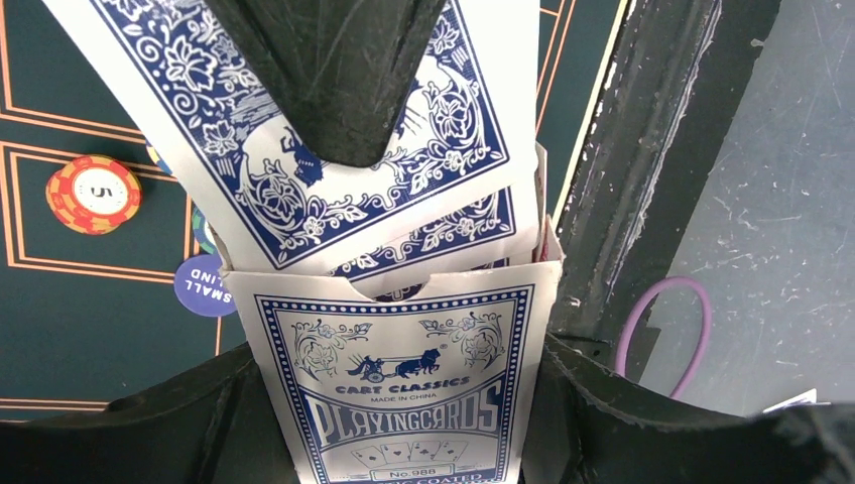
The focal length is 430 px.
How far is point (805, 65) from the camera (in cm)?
32.5
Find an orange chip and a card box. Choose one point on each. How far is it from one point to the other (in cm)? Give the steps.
Orange chip: at (94, 195), depth ≈ 24.3 cm
Card box: at (398, 394), depth ≈ 8.8 cm
Gap across the image ≈ 19.5 cm
Depth gap = 24.3 − 8.8 = 15.5 cm
Total distance = √(gap across the image² + depth gap²) = √(19.5² + 15.5²) = 24.9 cm
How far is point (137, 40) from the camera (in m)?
0.06
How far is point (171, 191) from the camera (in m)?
0.27
